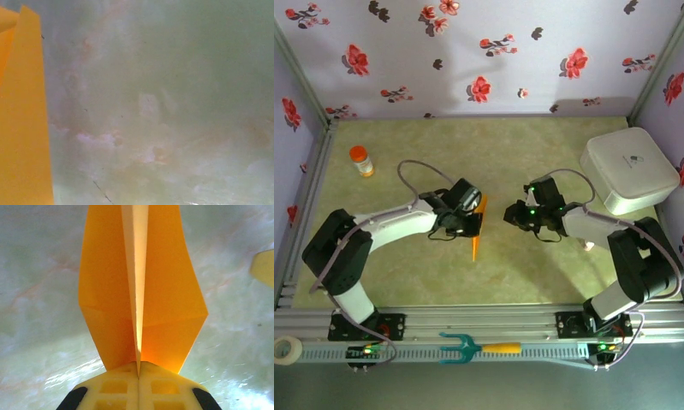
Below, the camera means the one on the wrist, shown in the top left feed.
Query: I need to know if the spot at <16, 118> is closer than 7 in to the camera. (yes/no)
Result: Yes
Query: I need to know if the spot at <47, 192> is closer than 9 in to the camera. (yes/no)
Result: Yes
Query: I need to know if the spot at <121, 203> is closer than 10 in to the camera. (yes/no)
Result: Yes
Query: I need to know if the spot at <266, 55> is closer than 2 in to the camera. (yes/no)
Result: No
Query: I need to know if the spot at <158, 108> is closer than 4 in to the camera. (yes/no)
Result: No
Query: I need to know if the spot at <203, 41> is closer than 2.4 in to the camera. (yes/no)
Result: No
